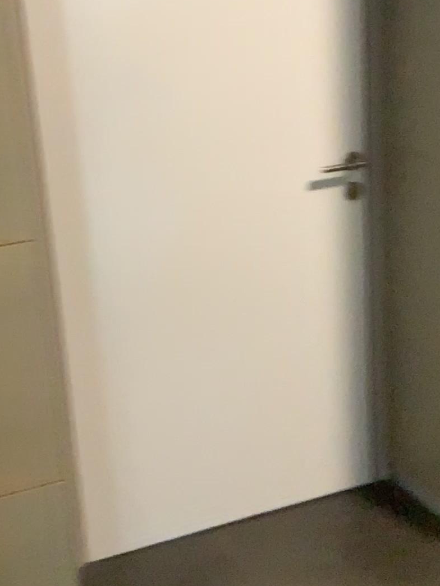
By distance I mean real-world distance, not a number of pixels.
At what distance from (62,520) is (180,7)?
1.19 meters

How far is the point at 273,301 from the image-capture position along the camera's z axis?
96.4 inches

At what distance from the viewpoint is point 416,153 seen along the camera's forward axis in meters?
2.36

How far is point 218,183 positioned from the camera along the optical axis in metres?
2.29

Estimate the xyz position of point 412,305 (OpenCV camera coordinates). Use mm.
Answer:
(535, 34, 2523)

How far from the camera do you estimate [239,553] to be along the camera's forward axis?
2.51m

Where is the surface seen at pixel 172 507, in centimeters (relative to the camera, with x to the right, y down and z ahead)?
(-13, 59, 254)

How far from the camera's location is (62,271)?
221cm

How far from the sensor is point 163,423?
96.6 inches

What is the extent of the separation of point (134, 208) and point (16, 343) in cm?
63

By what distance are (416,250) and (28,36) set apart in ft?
3.84

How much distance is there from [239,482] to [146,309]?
2.01 feet

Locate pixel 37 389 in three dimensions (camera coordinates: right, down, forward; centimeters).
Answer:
(-35, 19, 174)

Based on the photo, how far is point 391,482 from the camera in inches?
109

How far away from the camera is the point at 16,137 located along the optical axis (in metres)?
1.58

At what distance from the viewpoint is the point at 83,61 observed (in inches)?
81.0
